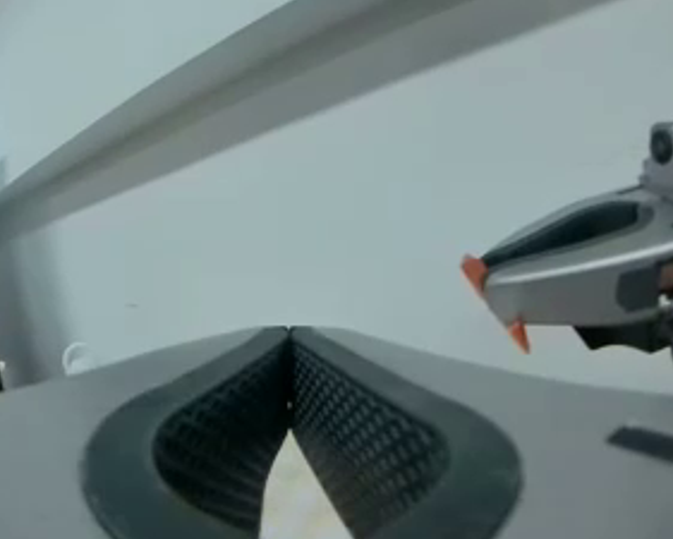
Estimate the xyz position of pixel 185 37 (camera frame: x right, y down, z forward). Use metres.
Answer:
(-0.294, -0.442, 0.563)

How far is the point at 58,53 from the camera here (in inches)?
29.70

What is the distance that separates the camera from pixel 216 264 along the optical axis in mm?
858

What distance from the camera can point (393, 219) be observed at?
66.4 centimetres

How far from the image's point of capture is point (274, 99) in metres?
0.692

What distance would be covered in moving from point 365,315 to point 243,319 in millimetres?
302

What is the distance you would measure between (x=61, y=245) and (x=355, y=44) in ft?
4.218

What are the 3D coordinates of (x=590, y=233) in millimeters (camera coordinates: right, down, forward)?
(139, -11, 185)

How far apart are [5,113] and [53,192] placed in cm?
38.1

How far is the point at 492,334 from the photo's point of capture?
0.649 m

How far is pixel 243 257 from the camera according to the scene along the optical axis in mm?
820

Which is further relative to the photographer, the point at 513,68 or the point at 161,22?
the point at 161,22

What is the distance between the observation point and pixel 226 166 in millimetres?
779

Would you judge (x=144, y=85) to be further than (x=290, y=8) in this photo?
Yes

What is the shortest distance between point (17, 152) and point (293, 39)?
109.1 cm

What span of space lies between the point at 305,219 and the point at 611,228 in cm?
59.9

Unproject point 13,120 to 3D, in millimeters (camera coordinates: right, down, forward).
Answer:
(-1182, -456, 931)

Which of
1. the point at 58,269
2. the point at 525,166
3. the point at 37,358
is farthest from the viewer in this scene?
the point at 37,358

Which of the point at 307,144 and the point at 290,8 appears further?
the point at 307,144

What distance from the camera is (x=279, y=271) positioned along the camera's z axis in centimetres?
79.0

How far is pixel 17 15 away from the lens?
2.804 ft

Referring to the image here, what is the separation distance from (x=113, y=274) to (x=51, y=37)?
0.813 meters

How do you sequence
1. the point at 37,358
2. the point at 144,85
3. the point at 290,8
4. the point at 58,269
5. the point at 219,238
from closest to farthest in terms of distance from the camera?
the point at 290,8
the point at 144,85
the point at 219,238
the point at 58,269
the point at 37,358
